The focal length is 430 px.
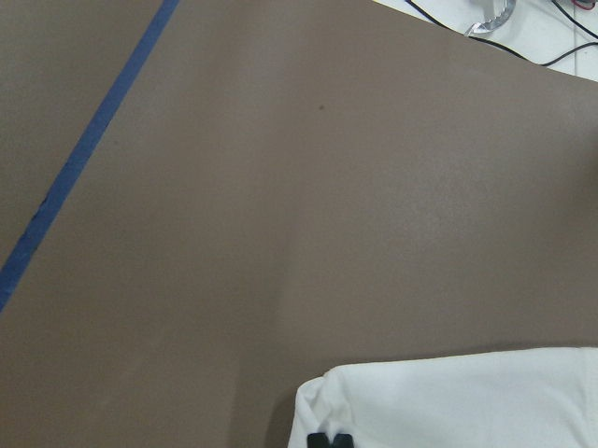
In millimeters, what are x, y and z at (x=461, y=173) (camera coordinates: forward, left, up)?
(294, -109, 36)

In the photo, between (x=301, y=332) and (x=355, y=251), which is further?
(x=355, y=251)

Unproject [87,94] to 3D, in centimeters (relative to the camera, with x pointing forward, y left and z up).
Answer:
(25.7, 12.6, 7.8)

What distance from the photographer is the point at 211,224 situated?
243mm

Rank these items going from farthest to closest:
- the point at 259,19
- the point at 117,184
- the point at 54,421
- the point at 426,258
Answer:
1. the point at 259,19
2. the point at 426,258
3. the point at 117,184
4. the point at 54,421

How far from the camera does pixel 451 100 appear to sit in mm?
318

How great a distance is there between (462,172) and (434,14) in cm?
30.4

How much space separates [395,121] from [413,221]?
0.074 metres

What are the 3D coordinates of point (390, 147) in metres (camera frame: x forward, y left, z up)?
(0.289, -0.060, 0.052)

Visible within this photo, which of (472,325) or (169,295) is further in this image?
(472,325)

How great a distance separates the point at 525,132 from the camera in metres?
0.321

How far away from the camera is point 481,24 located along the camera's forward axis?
1.655ft

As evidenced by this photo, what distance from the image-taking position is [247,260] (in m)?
0.239

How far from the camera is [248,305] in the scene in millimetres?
230

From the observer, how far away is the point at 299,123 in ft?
0.923

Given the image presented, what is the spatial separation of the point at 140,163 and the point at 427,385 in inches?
7.85

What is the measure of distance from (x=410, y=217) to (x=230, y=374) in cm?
14.3

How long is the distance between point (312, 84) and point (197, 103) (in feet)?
0.259

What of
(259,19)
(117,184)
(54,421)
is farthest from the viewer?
(259,19)

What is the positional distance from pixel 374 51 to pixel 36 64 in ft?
0.730

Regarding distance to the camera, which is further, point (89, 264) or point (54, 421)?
point (89, 264)

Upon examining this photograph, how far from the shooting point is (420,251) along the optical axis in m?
0.264

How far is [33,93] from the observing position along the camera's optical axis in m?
0.250
